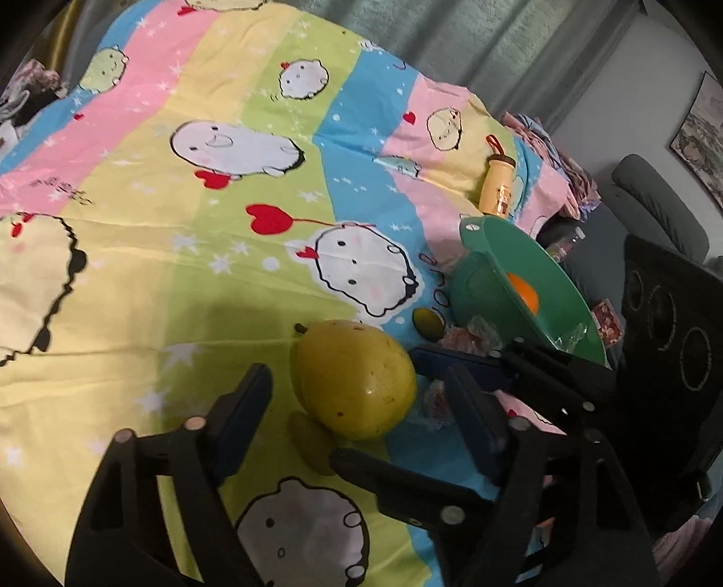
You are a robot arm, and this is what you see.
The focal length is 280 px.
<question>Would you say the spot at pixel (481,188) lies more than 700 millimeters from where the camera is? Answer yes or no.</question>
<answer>No</answer>
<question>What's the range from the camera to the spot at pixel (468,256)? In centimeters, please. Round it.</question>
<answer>Around 24 centimeters</answer>
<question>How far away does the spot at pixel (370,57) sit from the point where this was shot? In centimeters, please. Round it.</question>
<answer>Around 34 centimeters</answer>
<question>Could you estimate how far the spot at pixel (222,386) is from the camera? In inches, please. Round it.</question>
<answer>Around 5 inches</answer>
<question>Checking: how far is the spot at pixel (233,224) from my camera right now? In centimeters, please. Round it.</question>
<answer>Around 19 centimeters</answer>
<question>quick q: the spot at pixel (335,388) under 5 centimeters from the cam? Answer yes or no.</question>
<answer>No</answer>
